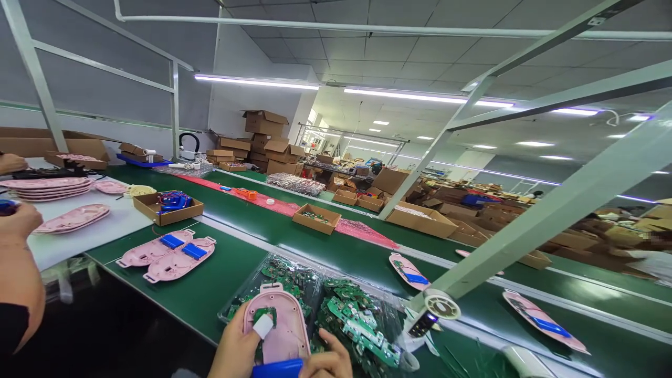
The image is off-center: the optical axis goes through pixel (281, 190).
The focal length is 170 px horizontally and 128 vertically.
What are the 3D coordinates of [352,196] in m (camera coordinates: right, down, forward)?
(0.594, 0.066, 1.388)

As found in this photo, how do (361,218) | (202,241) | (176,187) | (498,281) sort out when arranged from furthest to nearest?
(176,187), (361,218), (498,281), (202,241)

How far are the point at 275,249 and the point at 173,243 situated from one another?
0.344 metres

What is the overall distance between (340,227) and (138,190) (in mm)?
1026

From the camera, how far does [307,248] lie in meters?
1.226

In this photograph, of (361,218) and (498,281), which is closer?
(498,281)

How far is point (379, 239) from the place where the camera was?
0.849 meters

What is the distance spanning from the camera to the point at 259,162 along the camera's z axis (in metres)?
3.105

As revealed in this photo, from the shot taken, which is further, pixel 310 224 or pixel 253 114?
pixel 253 114

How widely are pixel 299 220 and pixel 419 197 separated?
435.0 centimetres

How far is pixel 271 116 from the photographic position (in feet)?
9.252

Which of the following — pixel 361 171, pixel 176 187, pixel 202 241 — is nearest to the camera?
pixel 202 241

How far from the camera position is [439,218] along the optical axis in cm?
121.5

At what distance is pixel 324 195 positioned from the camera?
4.795ft

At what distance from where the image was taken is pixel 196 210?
28.25 inches

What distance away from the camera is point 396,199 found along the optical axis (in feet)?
3.576

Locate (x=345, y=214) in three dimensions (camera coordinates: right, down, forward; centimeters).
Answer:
(47.0, 23.5, 122.7)

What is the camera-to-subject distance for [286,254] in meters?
0.594

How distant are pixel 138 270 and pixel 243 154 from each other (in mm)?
2913

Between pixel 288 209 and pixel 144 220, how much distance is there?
66.4 cm

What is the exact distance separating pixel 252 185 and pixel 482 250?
1398 mm

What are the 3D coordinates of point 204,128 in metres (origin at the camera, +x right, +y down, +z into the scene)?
(-1.298, -1.369, 2.763)

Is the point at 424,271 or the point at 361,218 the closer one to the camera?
the point at 424,271
